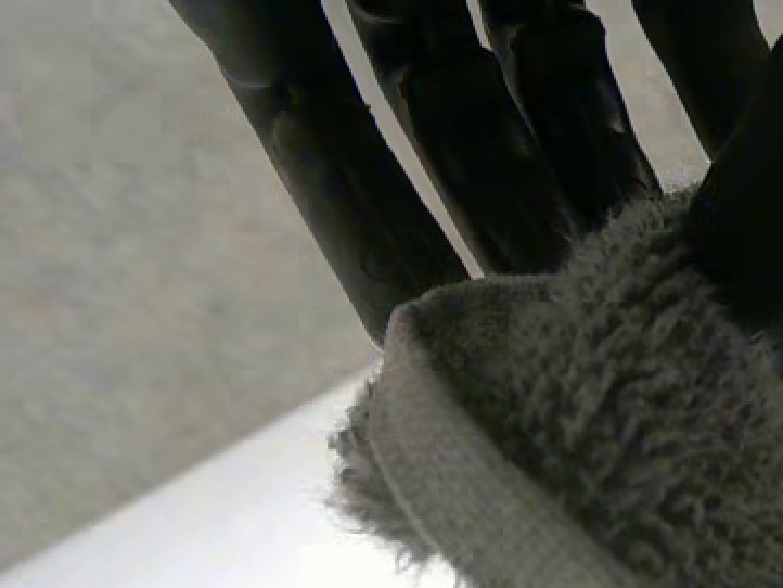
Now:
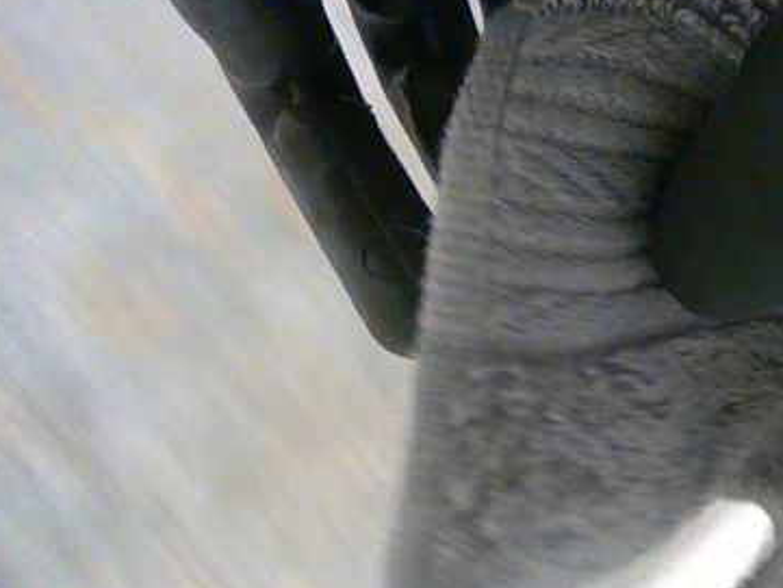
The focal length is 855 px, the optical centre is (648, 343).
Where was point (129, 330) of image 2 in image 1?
out of view
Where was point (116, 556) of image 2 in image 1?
out of view
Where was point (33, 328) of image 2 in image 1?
out of view
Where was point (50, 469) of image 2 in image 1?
out of view
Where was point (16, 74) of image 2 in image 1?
out of view
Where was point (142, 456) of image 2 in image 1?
out of view
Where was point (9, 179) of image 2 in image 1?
out of view
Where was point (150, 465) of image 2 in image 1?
out of view
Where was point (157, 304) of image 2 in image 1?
out of view
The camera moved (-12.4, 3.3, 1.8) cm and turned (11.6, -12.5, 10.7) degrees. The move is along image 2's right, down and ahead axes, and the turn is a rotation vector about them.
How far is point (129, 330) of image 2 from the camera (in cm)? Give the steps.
In image 1: out of view, so can't triangulate
Depth by eye: about 59.8 cm
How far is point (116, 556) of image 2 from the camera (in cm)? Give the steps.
In image 1: out of view, so can't triangulate
Depth by eye: about 59.2 cm
